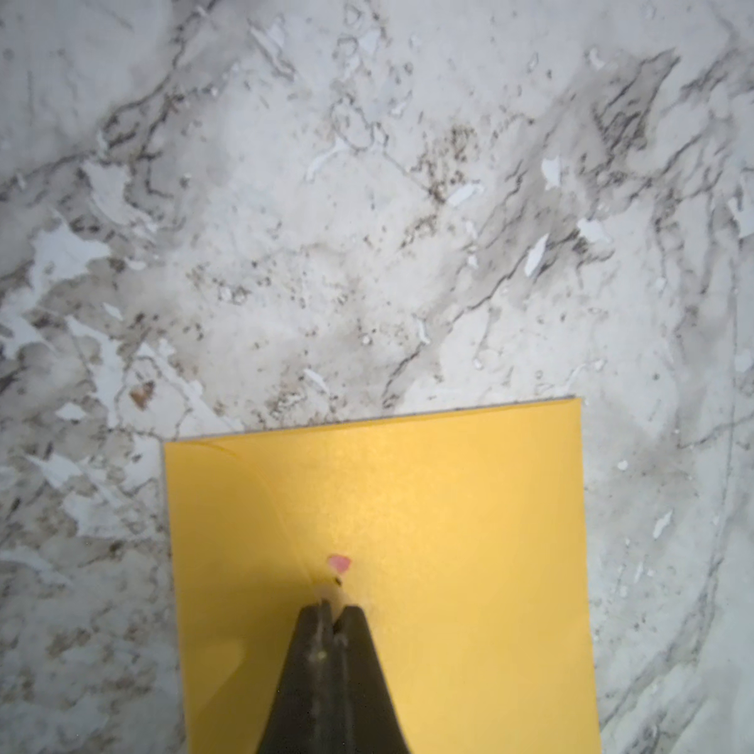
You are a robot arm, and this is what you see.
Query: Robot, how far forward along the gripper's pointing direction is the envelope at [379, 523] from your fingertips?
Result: 0.6 in
